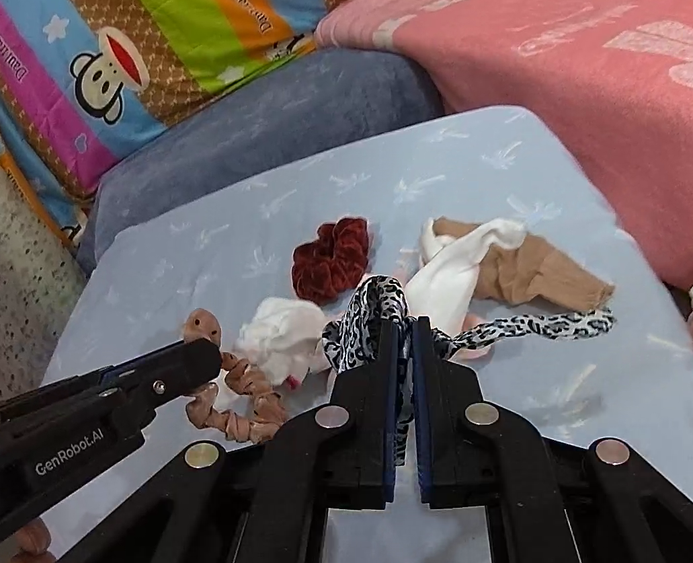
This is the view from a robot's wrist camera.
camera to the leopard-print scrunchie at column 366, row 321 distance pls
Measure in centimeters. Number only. 14.0
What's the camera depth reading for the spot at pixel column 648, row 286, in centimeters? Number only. 22.9
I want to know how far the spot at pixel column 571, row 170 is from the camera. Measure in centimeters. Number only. 33.3
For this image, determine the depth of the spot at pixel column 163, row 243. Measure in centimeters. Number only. 53.1
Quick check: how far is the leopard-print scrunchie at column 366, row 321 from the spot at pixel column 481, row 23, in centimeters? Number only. 63.0
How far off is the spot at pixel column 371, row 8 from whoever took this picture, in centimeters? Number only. 85.2
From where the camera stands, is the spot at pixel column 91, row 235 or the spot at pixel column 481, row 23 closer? spot at pixel column 481, row 23
